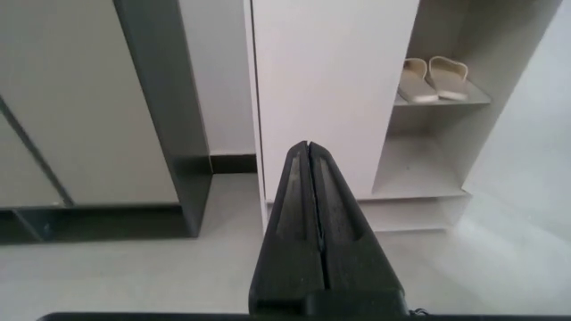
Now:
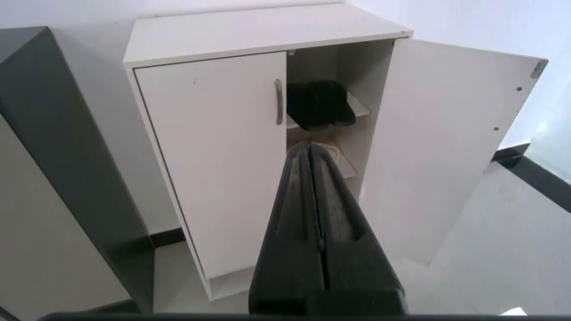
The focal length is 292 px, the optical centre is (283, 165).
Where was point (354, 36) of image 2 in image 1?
out of view
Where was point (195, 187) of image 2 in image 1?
[282, 48]
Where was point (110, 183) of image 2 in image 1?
[180, 64]
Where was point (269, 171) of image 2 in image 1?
[385, 45]
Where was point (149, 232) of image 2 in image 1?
[210, 152]
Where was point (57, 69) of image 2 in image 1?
out of view
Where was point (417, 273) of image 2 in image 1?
[549, 269]
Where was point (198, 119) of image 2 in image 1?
out of view
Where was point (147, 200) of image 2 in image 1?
[215, 109]
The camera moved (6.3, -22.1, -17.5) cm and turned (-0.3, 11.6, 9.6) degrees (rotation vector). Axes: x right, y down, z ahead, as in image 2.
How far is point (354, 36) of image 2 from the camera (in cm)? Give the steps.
In image 1: out of view, so can't triangulate
Depth by eye ≈ 51.8 cm
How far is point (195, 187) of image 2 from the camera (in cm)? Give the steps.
In image 1: (282, 48)
Lens distortion: small
Without the rotation = (282, 48) rotated by (0.3, -11.6, -9.6) degrees = (202, 50)
Shift in y = 50 − 187 = -137 px
Pixels from centre = 50 − 165 = -115 px
Depth = (focal length × move down − pixels from centre × move ahead) / shift = (292 × (-22.1) − (-115) × (-17.5)) / (-137) = (-6453.2 − 2012.5) / (-137) = -8465.7 / (-137) = 61.8 cm
